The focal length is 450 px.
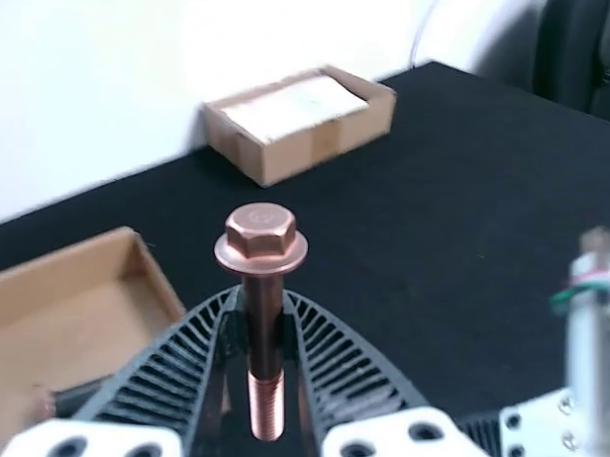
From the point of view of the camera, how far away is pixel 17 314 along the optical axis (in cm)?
39.0

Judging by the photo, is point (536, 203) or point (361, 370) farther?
point (536, 203)

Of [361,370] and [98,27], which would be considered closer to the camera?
[361,370]

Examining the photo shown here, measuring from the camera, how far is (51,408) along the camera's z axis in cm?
31.8

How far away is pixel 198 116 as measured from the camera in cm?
61.6

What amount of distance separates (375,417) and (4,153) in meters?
0.552

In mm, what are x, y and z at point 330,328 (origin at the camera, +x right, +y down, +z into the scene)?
(6, 24, 108)

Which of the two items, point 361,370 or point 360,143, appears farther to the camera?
point 360,143

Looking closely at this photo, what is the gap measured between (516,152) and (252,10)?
40.1cm

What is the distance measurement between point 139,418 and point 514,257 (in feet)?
1.409

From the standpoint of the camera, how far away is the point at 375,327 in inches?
14.92

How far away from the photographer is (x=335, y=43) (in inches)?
27.95

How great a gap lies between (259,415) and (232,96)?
55.8cm

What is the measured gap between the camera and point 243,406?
330 millimetres

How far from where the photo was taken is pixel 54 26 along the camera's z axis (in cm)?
46.9

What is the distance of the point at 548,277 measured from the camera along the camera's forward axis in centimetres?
42.1

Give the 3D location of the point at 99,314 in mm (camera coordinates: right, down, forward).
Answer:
(-180, 75, 395)
